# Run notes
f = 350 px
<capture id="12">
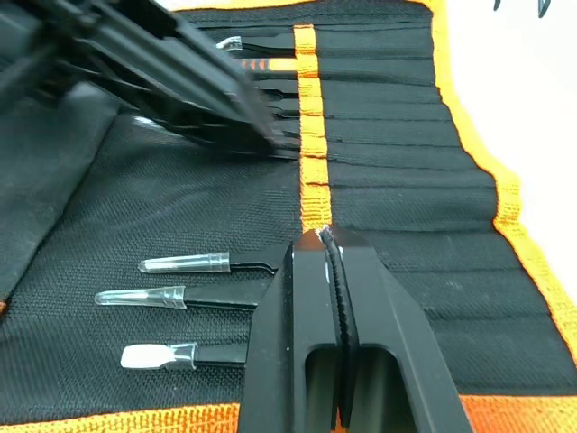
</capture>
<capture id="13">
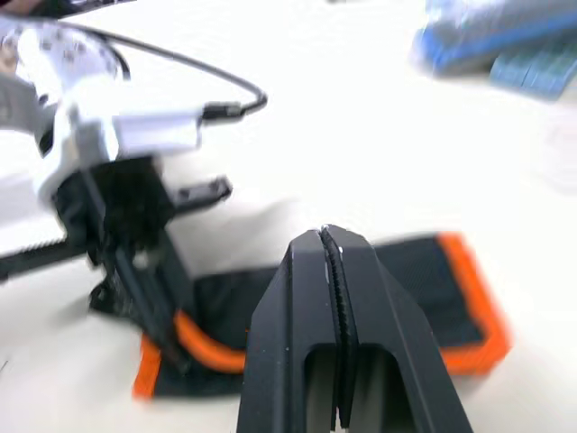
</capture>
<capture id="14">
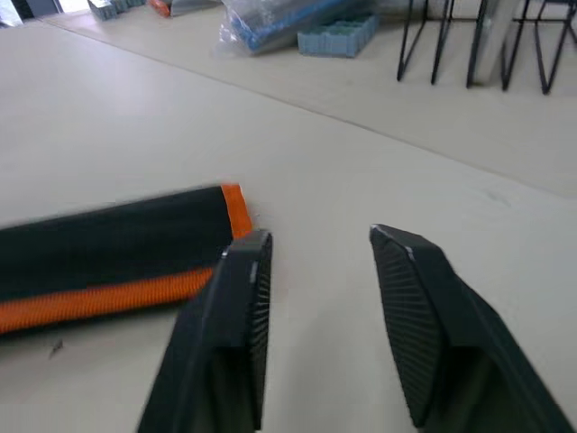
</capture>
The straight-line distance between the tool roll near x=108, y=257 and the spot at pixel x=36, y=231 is 5cm.
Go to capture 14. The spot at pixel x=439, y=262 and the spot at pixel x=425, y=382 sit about 2cm from each other.
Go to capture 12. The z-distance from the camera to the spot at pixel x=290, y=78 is 18cm.
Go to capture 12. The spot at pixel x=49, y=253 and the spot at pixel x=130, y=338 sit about 5cm from each other.
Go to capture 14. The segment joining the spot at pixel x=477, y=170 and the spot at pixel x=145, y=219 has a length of 19cm.
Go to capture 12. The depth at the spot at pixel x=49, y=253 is 12cm.
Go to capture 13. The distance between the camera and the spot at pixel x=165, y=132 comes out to 14cm.
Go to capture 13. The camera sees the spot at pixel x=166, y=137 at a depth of 14cm.
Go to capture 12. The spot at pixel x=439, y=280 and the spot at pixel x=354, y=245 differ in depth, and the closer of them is the spot at pixel x=354, y=245.
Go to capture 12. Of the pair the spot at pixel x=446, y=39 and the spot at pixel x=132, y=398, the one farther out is the spot at pixel x=446, y=39.
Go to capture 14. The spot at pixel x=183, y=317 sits 6cm from the camera.
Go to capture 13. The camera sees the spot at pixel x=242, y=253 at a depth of 23cm.
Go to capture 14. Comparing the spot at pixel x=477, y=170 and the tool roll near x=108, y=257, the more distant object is the spot at pixel x=477, y=170.
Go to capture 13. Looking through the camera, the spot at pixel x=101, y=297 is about 20cm away.
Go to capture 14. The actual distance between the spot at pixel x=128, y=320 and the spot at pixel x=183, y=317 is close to 11cm.
